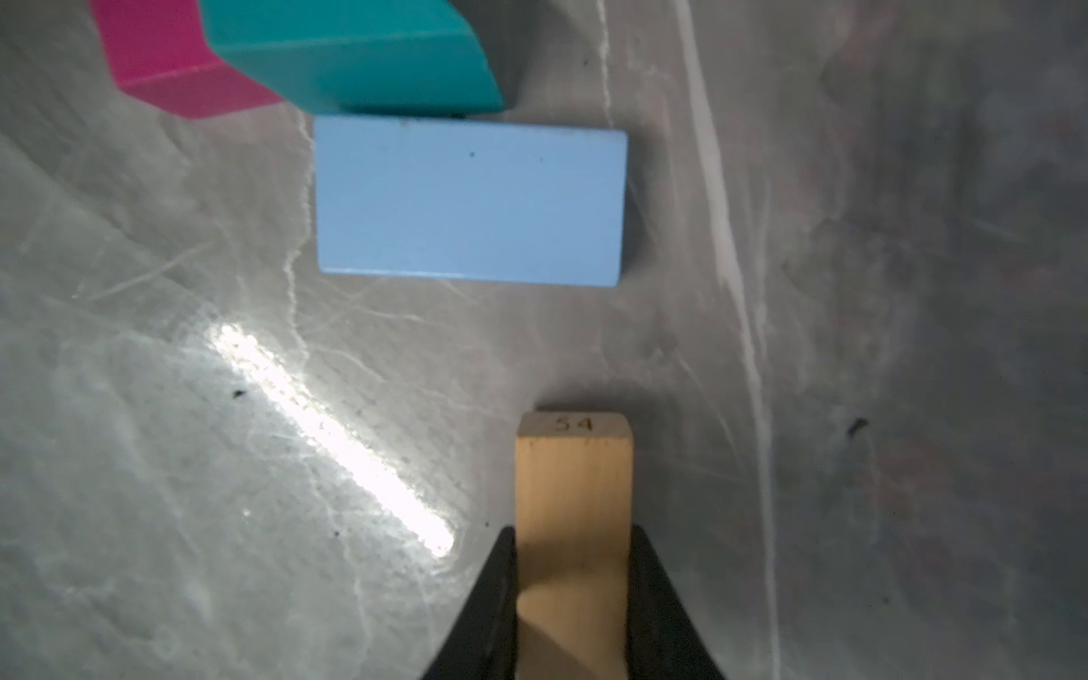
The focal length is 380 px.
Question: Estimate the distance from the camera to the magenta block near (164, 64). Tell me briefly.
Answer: The magenta block near (164, 64) sits 2.8 in from the camera.

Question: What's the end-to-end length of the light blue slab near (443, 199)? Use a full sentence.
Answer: The real-world length of the light blue slab near (443, 199) comes to approximately 2.4 in.

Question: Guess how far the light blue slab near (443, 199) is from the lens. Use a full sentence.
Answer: The distance between the camera and the light blue slab near (443, 199) comes out to 3.0 in.

